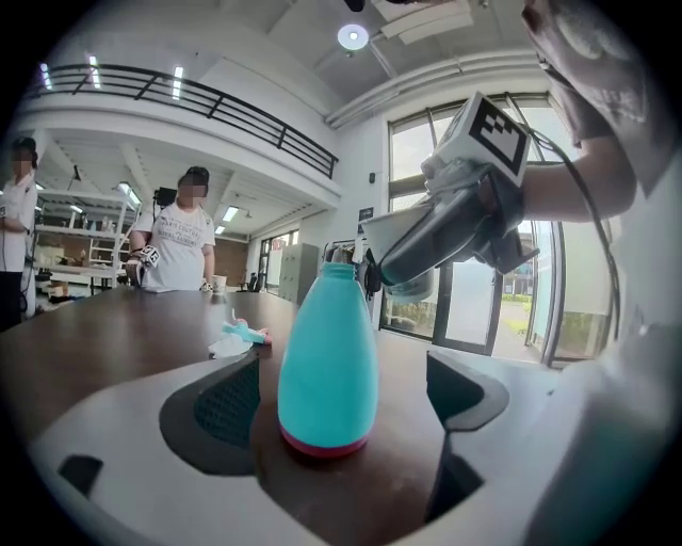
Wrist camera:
Query: Where in the image can you see a bottle? Return JSON.
Result: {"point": [329, 352]}
